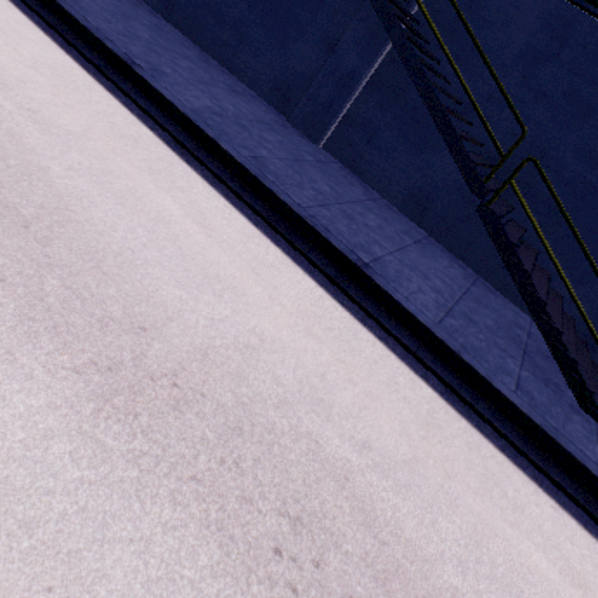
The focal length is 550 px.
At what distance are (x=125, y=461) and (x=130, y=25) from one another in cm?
993

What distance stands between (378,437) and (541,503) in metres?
2.16

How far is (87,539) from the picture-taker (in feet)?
9.71

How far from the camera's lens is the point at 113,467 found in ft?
11.0

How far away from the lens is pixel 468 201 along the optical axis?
10.9 m

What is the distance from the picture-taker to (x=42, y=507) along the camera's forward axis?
294 centimetres

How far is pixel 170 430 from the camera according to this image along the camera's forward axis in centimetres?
380

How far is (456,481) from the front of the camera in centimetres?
544

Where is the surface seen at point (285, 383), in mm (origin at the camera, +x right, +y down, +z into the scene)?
(-122, 699, 4959)

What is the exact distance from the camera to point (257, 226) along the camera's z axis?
7226 millimetres

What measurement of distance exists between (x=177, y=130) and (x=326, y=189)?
2821 mm

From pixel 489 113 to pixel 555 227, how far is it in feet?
8.19

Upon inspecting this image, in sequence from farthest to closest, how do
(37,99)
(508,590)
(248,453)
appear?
1. (37,99)
2. (508,590)
3. (248,453)

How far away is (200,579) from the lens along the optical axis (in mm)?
3177

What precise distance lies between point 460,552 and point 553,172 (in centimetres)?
780

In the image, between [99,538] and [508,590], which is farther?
[508,590]

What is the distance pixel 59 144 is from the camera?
576 centimetres

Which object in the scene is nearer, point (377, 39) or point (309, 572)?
point (309, 572)

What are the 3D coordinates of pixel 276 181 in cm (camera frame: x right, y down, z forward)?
(-34, -183, 825)

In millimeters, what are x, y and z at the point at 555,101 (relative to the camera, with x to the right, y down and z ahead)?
(4731, -3677, 9875)

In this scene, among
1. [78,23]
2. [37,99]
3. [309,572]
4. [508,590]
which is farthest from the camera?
[78,23]

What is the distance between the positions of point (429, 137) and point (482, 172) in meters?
1.27

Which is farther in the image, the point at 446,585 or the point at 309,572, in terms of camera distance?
the point at 446,585
